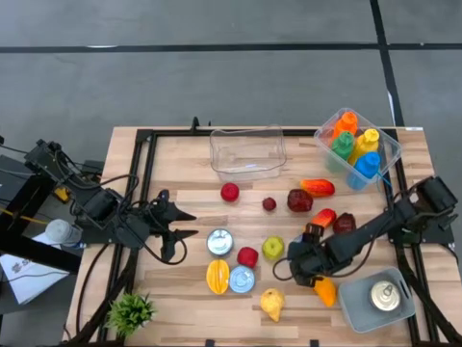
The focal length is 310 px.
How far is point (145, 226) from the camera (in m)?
0.718
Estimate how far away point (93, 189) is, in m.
0.683
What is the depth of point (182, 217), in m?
0.813
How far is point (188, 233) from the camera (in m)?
0.783
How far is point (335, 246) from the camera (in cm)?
73.8
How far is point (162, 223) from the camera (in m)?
0.710
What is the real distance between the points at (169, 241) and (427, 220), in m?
0.586
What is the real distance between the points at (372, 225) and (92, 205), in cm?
61.9
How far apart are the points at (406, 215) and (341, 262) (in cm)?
18.8
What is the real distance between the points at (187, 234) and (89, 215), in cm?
22.8
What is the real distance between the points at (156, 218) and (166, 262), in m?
0.115
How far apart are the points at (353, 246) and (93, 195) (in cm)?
60.0
